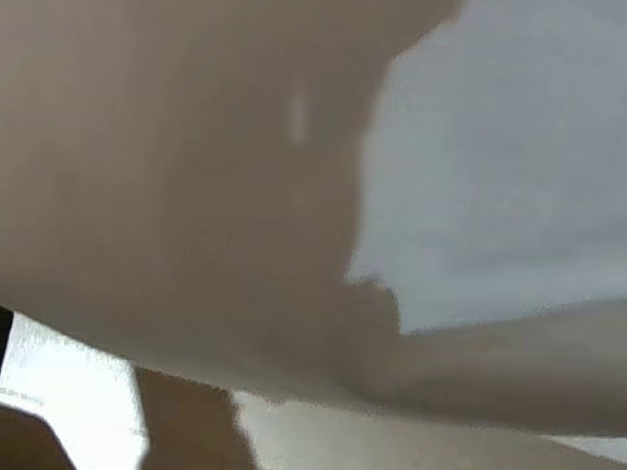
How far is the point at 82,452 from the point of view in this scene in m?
0.66

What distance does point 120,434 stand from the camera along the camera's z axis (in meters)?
0.67

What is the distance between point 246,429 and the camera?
2.295ft

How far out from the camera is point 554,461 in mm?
810

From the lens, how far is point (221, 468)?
698 millimetres

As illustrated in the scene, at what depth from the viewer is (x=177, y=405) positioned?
2.219ft
